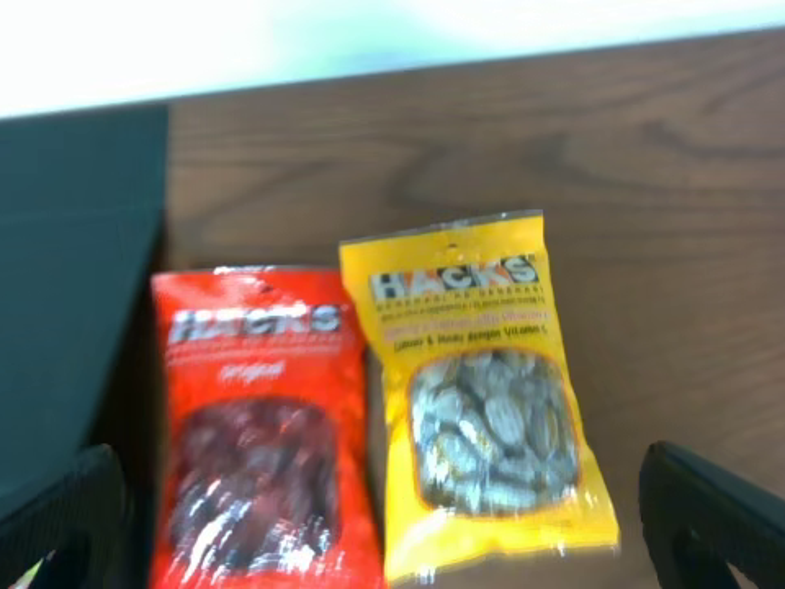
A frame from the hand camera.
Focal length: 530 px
- If the photo is flipped horizontally, on which side of the yellow packet seen at [496, 490] would the red packet seen at [264, 526] appear: left or right?
- right
- Would you disagree or agree that, from the camera's view, the red packet seen at [264, 526] is not on the gripper's right?
- agree
- Should someone who says the yellow packet seen at [496, 490] appears right of the gripper in the wrist camera view be corrected?
- no
